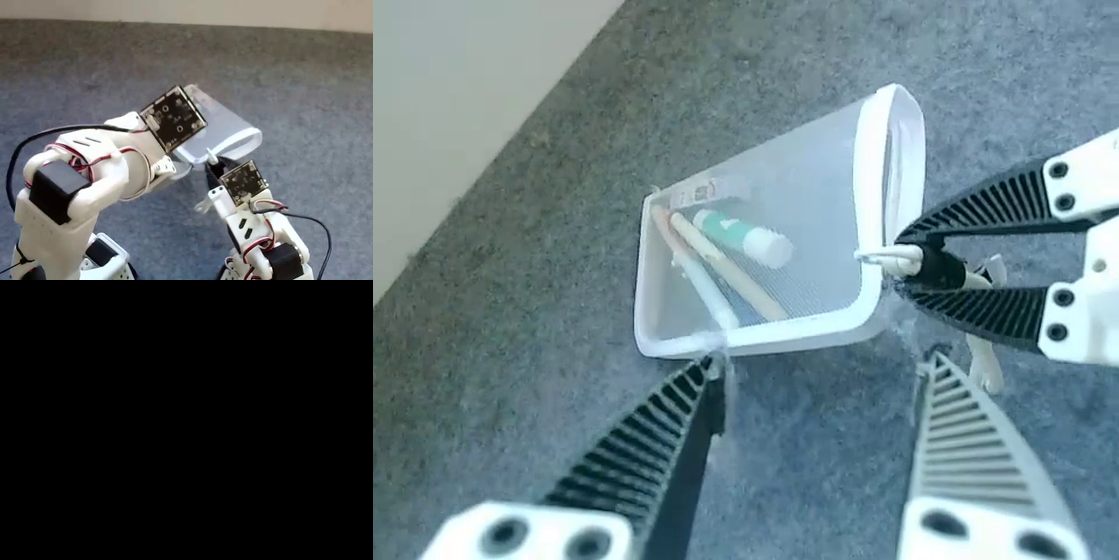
[request] dist the spot at (619, 187) to the spot at (500, 26) in mm? A rough figure will do.
[reply] 171 millimetres
[request] Let me check the distance from the spot at (1047, 269) to the spot at (637, 383). [mm] A rough figure will do.
[reply] 275 millimetres
[request] Relative to the camera, is the spot at (500, 26) farther off than the spot at (689, 205)?
[reply] yes
[request] depth of the spot at (619, 187)
[mm] A rough figure will do.
[reply] 437 millimetres
